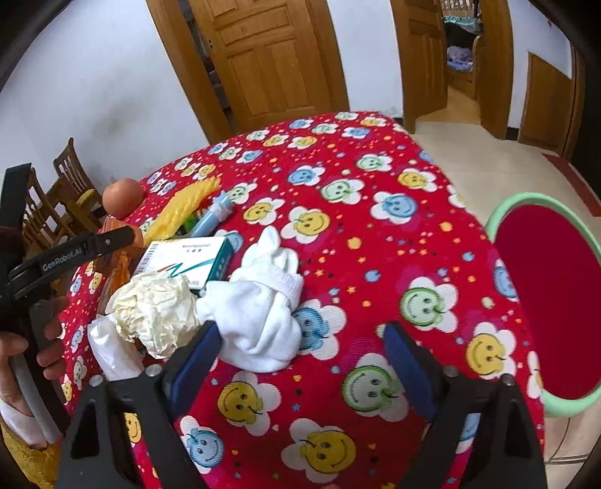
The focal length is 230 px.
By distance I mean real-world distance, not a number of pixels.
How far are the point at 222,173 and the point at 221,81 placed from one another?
168.5cm

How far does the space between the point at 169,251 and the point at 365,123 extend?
0.301 metres

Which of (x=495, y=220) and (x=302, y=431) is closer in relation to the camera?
(x=302, y=431)

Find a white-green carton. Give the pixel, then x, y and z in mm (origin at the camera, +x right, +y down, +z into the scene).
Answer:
(184, 260), at (-89, -1, 161)

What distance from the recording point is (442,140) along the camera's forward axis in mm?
1188

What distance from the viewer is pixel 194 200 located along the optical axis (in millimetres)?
186

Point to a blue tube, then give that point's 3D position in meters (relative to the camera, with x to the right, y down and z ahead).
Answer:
(216,214), at (-0.075, -0.041, 0.193)

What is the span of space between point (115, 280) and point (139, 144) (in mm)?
1848

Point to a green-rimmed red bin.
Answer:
(545, 301)

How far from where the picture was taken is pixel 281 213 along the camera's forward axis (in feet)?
0.641

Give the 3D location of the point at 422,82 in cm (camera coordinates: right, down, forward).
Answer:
(95.4, -141.2, 121.3)

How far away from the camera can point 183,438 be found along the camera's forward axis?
9.9 cm

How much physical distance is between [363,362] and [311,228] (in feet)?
0.345

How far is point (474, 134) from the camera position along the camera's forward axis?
3.926ft

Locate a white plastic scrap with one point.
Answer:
(113, 350)

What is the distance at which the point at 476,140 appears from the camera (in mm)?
1141

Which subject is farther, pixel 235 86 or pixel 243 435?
pixel 235 86

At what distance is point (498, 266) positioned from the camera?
120 millimetres

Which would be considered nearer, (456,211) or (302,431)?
(302,431)

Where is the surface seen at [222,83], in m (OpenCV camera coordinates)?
(-0.599, -1.356, 1.293)

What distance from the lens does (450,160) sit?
1057 mm
